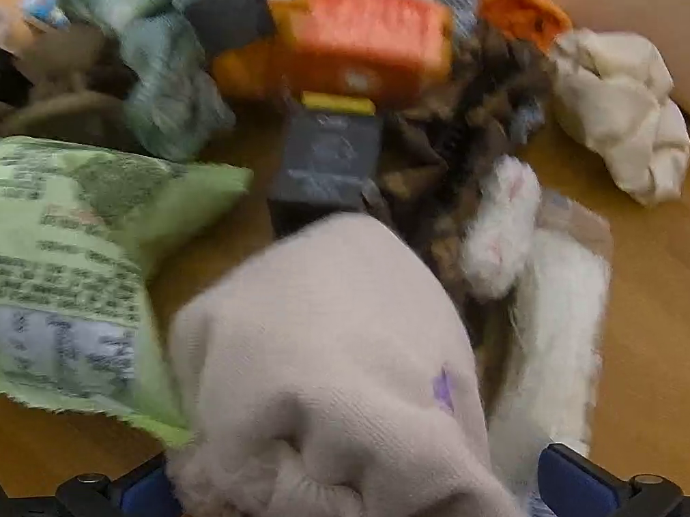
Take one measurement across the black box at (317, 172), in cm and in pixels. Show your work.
True size ≈ 2.9 cm
Endpoints: (276, 169), (374, 178)
Size in the image = √((374 - 276)² + (178 - 169)²) = 98 px
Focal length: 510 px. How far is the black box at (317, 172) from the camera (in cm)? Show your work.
Depth = focal length × true size / size in the image = 510 × 2.9 / 98 = 15.1 cm
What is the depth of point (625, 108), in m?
0.161
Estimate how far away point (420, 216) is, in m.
0.156
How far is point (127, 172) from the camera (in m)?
0.116
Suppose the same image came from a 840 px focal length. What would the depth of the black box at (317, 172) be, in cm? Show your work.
Depth = focal length × true size / size in the image = 840 × 2.9 / 98 = 24.9 cm
